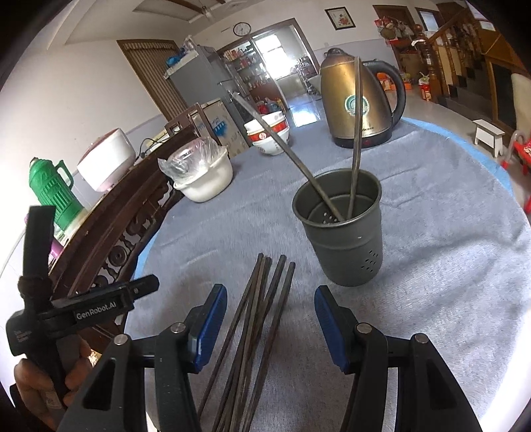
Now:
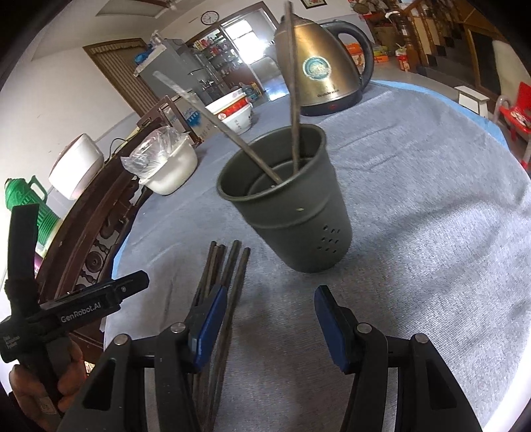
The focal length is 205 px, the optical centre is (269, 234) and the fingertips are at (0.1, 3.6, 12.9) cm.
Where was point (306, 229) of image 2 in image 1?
[357, 252]
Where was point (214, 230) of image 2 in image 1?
[256, 242]
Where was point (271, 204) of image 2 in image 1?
[342, 231]
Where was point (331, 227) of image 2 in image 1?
[373, 251]
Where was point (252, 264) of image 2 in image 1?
[297, 277]
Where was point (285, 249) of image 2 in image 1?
[335, 266]
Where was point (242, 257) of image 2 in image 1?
[289, 270]
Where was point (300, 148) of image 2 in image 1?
[356, 187]
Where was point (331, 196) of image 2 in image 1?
[377, 228]
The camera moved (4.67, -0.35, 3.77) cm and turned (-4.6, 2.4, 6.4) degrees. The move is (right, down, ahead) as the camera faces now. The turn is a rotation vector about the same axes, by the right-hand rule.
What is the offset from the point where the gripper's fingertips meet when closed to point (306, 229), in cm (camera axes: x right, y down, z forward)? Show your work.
Same point in image 1: (357, 252)
Lens distortion: too large to triangulate
Depth ≈ 13.1 cm
Right of the camera = (x - centre x) * depth / focal length = (306 - 269) * 13.1 / 205 = 2.4 cm
Down from the camera = (y - centre y) * depth / focal length = (229 - 234) * 13.1 / 205 = -0.3 cm
Offset = (right, down, depth) - fingertips = (2.4, -0.3, 13.1) - (0.1, 3.6, 12.9) = (2.3, -3.9, 0.2) cm
Between the fingers? no
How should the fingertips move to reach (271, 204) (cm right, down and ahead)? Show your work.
Same point in image 1: (342, 231)
Lens distortion: too large to triangulate
Depth ≈ 11.0 cm
Right of the camera = (x - centre x) * depth / focal length = (271 - 269) * 11.0 / 205 = 0.1 cm
Down from the camera = (y - centre y) * depth / focal length = (204 - 234) * 11.0 / 205 = -1.6 cm
Offset = (right, down, depth) - fingertips = (0.1, -1.6, 11.0) - (0.1, 3.6, 12.9) = (0.0, -5.2, -1.9) cm
Between the fingers? no
